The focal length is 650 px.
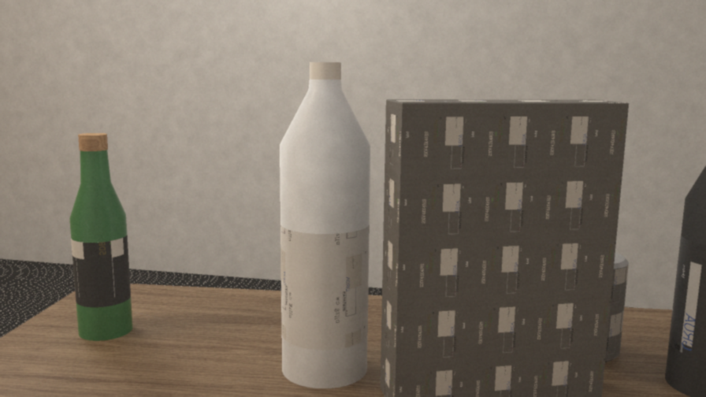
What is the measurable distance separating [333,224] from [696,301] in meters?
0.35

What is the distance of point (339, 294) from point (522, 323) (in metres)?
0.17

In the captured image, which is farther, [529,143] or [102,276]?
[102,276]

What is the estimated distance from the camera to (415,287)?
0.56 meters

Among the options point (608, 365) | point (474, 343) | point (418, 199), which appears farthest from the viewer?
point (608, 365)

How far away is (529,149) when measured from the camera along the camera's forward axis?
0.56 meters

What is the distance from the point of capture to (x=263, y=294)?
2.940ft

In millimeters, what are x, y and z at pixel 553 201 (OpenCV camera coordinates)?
(175, 2, 570)

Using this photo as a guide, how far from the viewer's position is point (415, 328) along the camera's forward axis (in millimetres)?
569

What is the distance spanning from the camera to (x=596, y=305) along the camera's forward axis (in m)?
0.60

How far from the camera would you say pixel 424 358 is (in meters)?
0.58

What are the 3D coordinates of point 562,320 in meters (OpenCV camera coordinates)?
(0.191, 0.111, 0.595)

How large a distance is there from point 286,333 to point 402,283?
0.15m

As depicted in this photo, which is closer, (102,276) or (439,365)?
(439,365)

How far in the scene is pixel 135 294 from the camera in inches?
35.07

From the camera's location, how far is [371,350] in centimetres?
72.2

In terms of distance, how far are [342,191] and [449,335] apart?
0.16m
